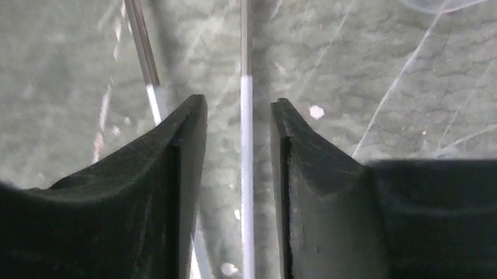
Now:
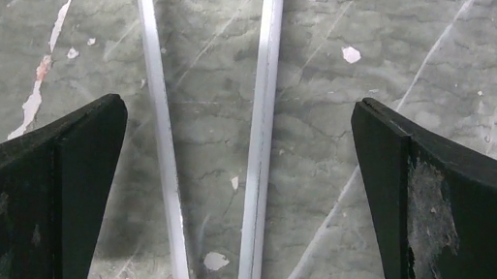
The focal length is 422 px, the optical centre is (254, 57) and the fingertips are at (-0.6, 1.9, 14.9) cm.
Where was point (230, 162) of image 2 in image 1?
[232, 199]
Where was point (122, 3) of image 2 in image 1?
[145, 90]
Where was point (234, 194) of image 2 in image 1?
[237, 222]
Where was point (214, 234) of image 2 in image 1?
[226, 251]
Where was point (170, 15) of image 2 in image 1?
[178, 96]
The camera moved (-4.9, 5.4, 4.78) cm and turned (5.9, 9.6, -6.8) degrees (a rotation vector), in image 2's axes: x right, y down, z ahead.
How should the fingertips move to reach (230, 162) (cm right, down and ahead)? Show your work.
Match in image 1: (232, 199)
Lens distortion: small
With the camera's turn undone = (232, 199) rotated by (-5.9, -9.6, 6.8) degrees = (137, 246)
Disparity in x = 137 − 230 = -93 px
Pixels from centre = 137 − 254 = -117 px
Depth = (focal length × move right − pixels from centre × move ahead) ÷ disparity = (422 × (-4.9) − (-117) × 4.78) ÷ (-93) = (-2067.8 − (-559.26)) ÷ (-93) = -1508.54 ÷ (-93) = 16.2 cm
Right of the camera = (x − centre x) × depth ÷ focal length = (230 − 254) × 16.2 ÷ 422 = -0.9 cm
Down from the camera = (y − centre y) × depth ÷ focal length = (162 − 57) × 16.2 ÷ 422 = 4.0 cm
Offset = (right, down, depth) − fingertips = (-0.9, 4.0, 16.2) − (-0.6, 1.9, 14.9) = (-0.3, 2.1, 1.3) cm
Between the fingers? no
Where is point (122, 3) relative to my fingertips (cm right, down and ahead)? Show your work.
Match in image 1: (145, 90)
Lens distortion: small
With the camera's turn undone = (145, 90) rotated by (-5.9, -9.6, 6.8) degrees = (57, 119)
Disparity in y = 119 − 3 = 116 px
Pixels from centre = 119 − 57 = 62 px
Depth = (focal length × move down − pixels from centre × move ahead) ÷ disparity = (422 × 5.4 − 62 × 4.78) ÷ 116 = (2278.8 − 296.36) ÷ 116 = 1982.44 ÷ 116 = 17.1 cm
Right of the camera = (x − centre x) × depth ÷ focal length = (122 − 254) × 17.1 ÷ 422 = -5.3 cm
Down from the camera = (y − centre y) × depth ÷ focal length = (3 − 57) × 17.1 ÷ 422 = -2.2 cm
Offset = (right, down, depth) − fingertips = (-5.3, -2.2, 17.1) − (-0.6, 1.9, 14.9) = (-4.7, -4.1, 2.2) cm
Between the fingers? no
